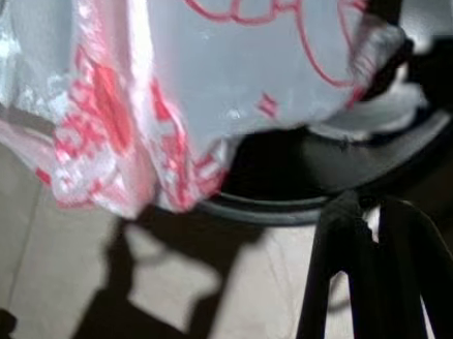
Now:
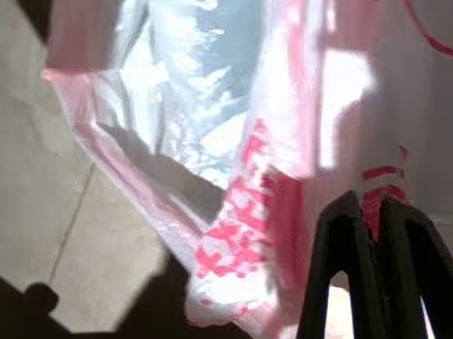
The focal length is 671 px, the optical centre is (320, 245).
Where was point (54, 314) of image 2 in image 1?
[14, 336]
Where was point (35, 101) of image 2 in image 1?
out of view
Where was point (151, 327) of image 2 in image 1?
[99, 337]
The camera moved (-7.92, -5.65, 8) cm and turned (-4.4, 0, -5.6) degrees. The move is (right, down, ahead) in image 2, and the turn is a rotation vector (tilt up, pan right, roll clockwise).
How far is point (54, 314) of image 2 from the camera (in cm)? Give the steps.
In image 1: (14, 336)
Lens distortion: small
Without the rotation = (14, 336) rotated by (4.4, 0, 5.6) degrees = (11, 254)
Parallax in y = 254 - 314 = -60 px
Pixels from centre = 254 - 245 = 9 px
Depth = (focal length * move down - pixels from centre * move ahead) / parallax = (671 * (-5.65) - 9 * 8) / (-60) = (-3791.15 - 72) / (-60) = -3863.15 / (-60) = 64.4 cm
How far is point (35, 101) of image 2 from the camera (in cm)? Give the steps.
In image 1: out of view, so can't triangulate
Depth ≈ 59.7 cm
